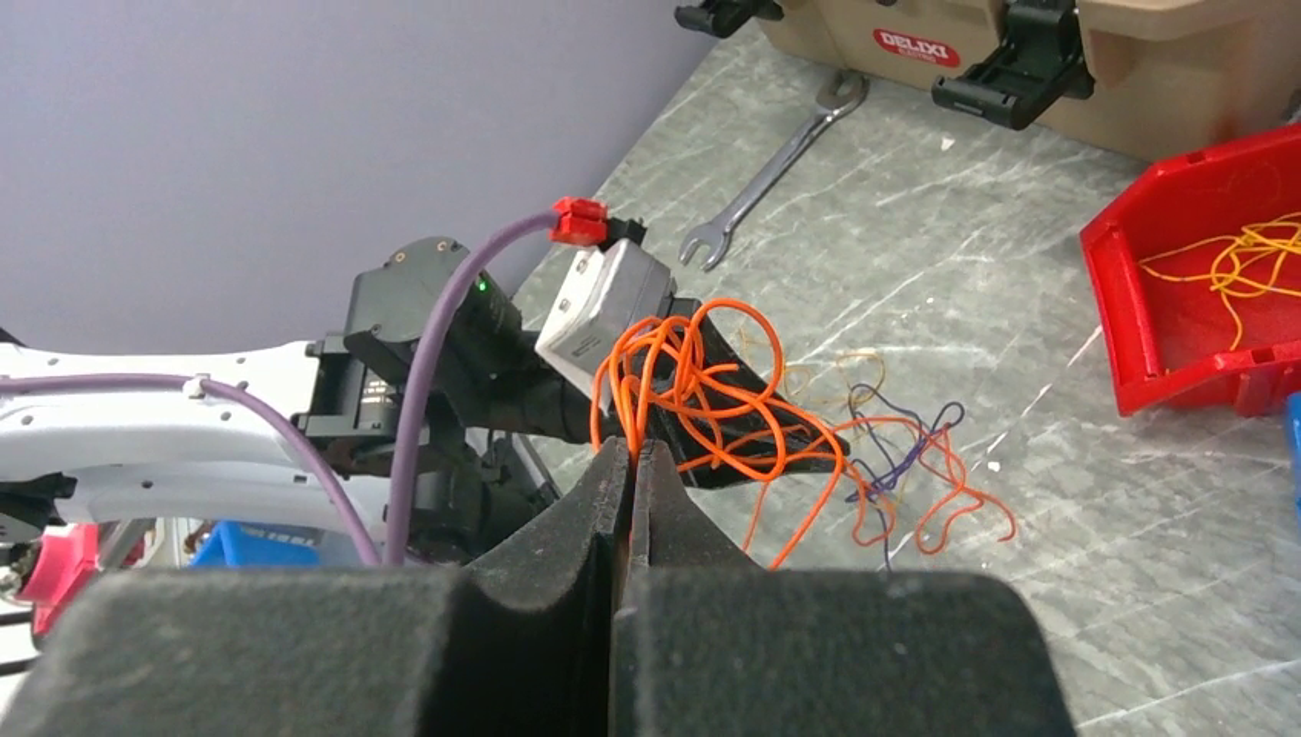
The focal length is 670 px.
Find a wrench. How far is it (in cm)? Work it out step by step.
Location: (843, 92)
Edges: (706, 245), (861, 76)
Apparent size = √((861 − 706)² + (245 − 76)²) = 229 px
Real size ≈ 20.1 cm
Depth = focal length × real size / apparent size = 670 × 20.1 / 229 = 58.8 cm
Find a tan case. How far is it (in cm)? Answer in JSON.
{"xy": [1194, 60], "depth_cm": 31.8}
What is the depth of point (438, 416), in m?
0.35
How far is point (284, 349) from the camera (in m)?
0.37
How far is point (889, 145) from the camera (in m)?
0.55
